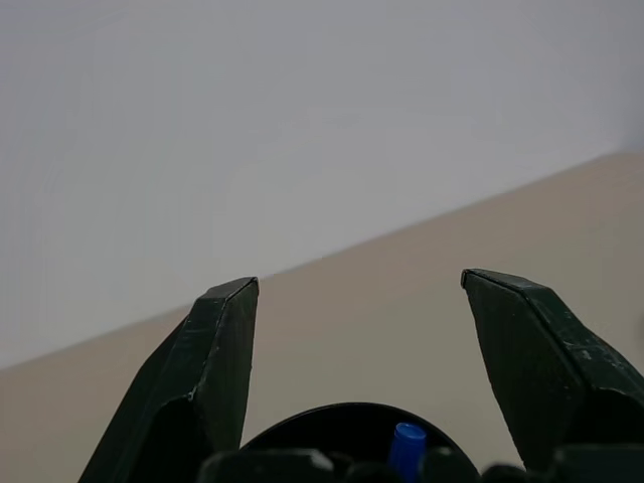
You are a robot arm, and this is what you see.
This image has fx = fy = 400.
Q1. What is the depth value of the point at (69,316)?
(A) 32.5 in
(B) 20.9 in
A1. B

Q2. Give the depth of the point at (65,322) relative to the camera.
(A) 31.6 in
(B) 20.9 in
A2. B

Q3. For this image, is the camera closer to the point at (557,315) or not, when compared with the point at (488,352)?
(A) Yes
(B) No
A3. A

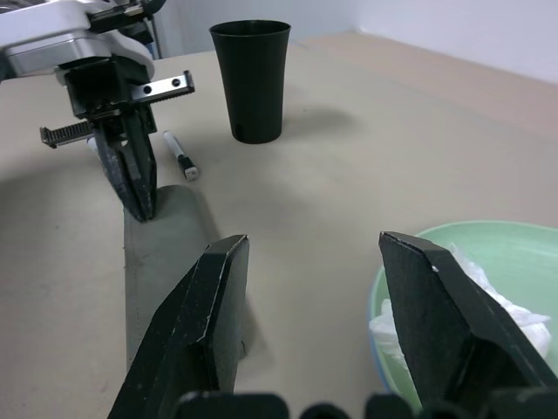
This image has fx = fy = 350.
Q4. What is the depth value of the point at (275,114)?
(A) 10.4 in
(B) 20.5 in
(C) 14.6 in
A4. C

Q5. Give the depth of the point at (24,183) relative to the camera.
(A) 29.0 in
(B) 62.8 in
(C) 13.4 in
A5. C

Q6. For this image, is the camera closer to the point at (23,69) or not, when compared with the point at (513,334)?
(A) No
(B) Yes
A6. A

